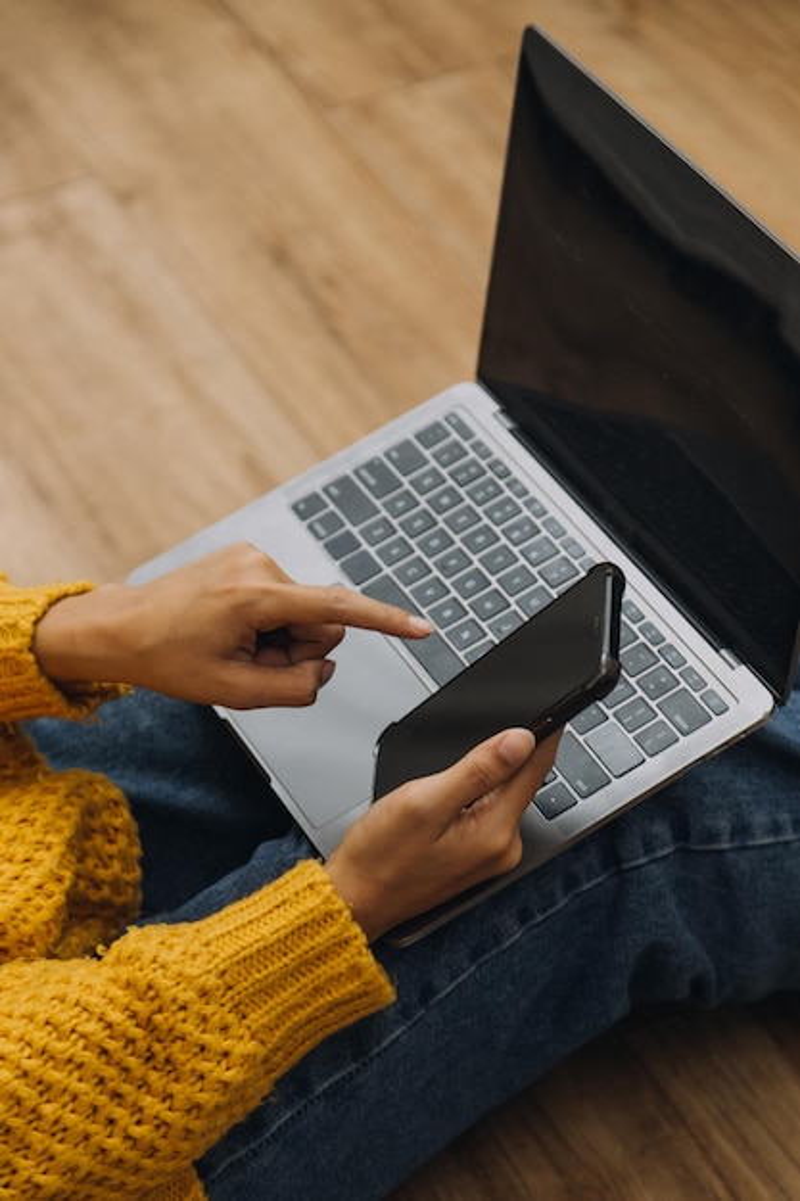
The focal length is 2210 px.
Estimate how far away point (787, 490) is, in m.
1.122
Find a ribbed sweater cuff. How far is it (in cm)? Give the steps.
Pixel: (296, 962)
Endpoints: (259, 893), (332, 1031)
Size in the image = sqrt((332 - 259)**2 + (1031 - 893)**2) = 156 px
Physical size ~ 7.8 cm
Distance = focal length * physical size / size in the image = 2210 * 7.8 / 156 = 110.5 cm
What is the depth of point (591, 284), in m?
1.206
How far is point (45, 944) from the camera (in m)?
1.113
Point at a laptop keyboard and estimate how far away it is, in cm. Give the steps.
Pixel: (494, 586)
Endpoints: (363, 463), (666, 747)
Size in the image = sqrt((666 - 363)**2 + (747 - 463)**2) = 415 px
Physical size ~ 23.5 cm
Distance = focal length * physical size / size in the image = 2210 * 23.5 / 415 = 125.1 cm
